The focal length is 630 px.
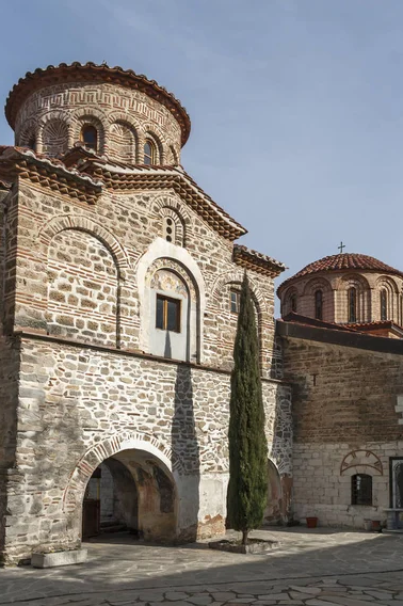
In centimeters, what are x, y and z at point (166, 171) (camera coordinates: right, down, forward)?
(-75, -286, 1367)

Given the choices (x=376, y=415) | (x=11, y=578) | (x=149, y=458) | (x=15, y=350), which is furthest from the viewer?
(x=376, y=415)

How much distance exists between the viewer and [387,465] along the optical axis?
1438 cm

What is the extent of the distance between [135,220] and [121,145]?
4.04 metres

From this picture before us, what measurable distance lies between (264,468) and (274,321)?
16.2ft

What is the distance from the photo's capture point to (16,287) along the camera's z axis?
34.6 feet

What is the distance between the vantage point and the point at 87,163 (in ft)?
40.8

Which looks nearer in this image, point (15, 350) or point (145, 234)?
point (15, 350)

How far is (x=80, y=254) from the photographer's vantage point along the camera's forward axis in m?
11.8

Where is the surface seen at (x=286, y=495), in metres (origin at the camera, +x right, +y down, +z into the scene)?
(2.09, 4.76, 15.54)

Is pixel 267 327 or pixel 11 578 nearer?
pixel 11 578

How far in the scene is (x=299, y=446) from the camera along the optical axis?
15890 millimetres

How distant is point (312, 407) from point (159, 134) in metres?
8.18

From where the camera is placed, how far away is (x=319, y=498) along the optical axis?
15.3 metres

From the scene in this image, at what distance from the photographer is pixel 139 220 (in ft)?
42.8

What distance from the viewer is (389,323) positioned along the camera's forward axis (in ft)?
72.4

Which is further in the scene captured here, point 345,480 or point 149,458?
point 345,480

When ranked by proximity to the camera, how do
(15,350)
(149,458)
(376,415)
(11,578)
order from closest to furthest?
(11,578) < (15,350) < (149,458) < (376,415)

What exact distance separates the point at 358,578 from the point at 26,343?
629 cm

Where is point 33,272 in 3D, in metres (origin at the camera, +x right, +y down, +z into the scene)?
(-2.89, -0.52, 10.85)

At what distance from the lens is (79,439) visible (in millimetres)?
10867

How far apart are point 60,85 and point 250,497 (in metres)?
11.2

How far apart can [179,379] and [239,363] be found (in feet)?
4.31
